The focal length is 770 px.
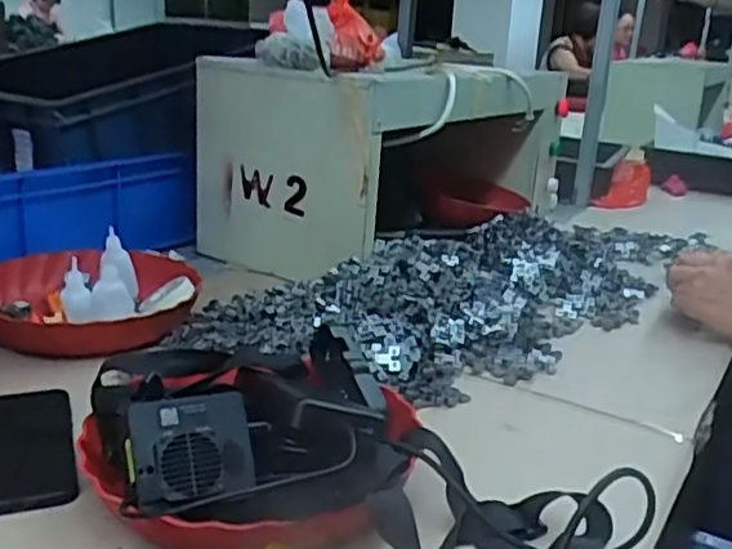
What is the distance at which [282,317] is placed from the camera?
0.798 meters

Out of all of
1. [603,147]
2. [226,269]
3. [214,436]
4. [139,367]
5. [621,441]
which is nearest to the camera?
[214,436]

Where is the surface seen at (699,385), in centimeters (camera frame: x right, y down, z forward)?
(35.7, 11.9, 82.1)

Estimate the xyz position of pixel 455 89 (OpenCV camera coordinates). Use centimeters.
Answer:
(13.0, -26.9, 111.4)

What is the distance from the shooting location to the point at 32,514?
536 mm

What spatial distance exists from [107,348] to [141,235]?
1.298 feet

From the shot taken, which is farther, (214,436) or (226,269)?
(226,269)

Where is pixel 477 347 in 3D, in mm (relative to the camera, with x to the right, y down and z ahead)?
(123, 80, 846)

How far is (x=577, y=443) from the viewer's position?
0.685m

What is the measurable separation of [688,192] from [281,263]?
1.438 m

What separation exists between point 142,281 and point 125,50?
657 millimetres

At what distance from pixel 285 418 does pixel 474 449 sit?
0.222m

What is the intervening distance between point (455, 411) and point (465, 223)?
640 mm

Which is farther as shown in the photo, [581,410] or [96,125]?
[96,125]

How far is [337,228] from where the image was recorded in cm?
102.0

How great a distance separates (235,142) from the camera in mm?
1075

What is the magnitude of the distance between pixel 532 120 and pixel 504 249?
1.199 feet

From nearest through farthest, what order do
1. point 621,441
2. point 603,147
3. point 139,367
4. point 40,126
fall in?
point 139,367, point 621,441, point 40,126, point 603,147

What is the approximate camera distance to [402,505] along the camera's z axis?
47.1cm

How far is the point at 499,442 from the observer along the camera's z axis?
0.683 m

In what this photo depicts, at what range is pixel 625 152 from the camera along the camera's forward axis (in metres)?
1.981

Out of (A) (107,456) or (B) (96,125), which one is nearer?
(A) (107,456)

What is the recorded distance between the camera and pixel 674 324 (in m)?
0.993
